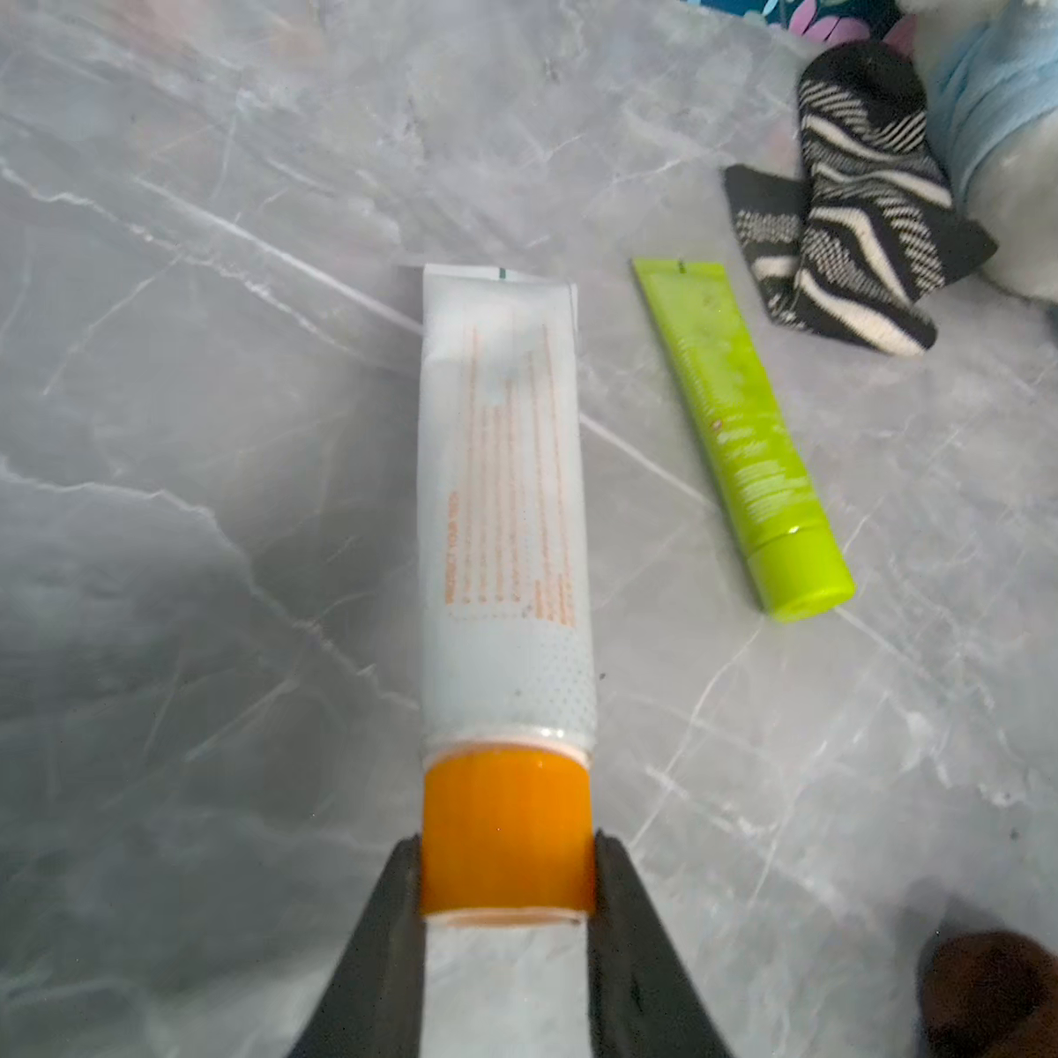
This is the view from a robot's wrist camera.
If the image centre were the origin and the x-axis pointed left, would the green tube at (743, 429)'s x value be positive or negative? negative
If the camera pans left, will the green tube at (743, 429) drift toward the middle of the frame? no
